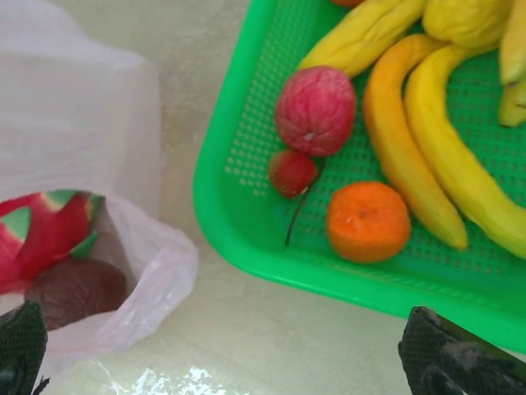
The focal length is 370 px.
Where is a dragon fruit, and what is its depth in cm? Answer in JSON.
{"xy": [25, 239], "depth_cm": 30.2}
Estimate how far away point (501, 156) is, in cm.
28.6
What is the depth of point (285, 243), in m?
0.309
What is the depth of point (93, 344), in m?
0.207
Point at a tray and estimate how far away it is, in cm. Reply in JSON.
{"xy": [233, 211], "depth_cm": 26.8}
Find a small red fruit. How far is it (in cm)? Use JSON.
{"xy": [292, 171], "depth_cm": 30.3}
